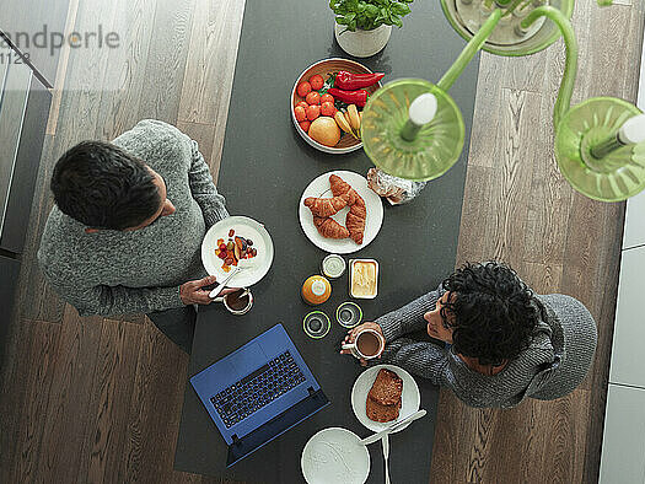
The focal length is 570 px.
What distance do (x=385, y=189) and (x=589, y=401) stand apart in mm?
1467

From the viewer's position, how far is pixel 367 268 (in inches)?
65.6

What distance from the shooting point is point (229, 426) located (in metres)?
1.57

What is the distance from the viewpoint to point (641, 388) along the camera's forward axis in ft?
7.21

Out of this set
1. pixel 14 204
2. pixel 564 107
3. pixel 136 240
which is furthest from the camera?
pixel 14 204

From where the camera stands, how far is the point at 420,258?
5.58 ft

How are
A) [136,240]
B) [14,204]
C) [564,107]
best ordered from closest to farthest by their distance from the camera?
[564,107] → [136,240] → [14,204]

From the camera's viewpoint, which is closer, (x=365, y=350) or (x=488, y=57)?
(x=365, y=350)

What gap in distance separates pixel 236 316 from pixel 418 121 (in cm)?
102

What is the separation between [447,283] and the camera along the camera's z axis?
161 centimetres

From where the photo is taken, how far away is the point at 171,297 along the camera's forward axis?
168 cm

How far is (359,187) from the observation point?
169 centimetres

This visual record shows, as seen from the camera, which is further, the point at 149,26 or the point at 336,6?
the point at 149,26

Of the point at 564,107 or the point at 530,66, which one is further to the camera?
the point at 530,66

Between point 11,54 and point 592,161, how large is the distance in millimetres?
2044

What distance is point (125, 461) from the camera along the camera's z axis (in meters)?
2.33

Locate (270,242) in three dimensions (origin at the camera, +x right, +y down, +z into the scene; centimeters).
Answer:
(-15, 0, 163)

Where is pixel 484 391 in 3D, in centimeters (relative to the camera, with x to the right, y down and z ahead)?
(47, 43, 165)

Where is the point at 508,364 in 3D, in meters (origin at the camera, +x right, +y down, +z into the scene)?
(0.52, 0.34, 1.62)

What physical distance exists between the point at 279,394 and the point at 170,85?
5.22ft

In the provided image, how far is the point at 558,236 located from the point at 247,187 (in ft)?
4.90

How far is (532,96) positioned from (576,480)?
65.2 inches

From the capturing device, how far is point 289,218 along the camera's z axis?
66.9 inches
